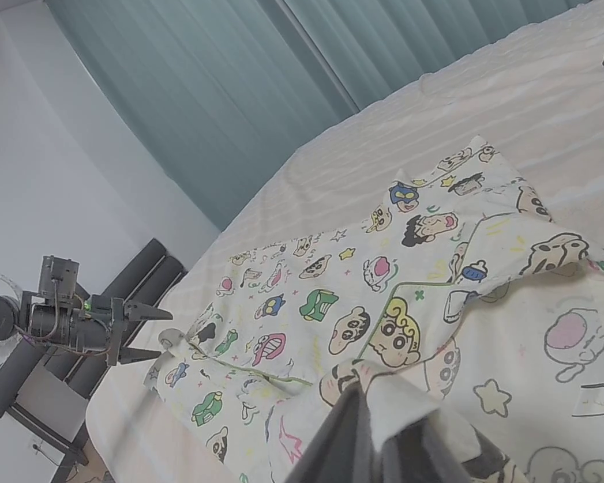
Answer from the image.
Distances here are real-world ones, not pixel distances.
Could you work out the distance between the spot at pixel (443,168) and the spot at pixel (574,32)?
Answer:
0.58 meters.
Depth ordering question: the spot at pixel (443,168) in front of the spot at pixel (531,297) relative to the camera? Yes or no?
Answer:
No.
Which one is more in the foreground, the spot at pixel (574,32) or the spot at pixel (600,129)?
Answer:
The spot at pixel (600,129).
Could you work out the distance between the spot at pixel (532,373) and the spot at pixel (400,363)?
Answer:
0.09 meters.
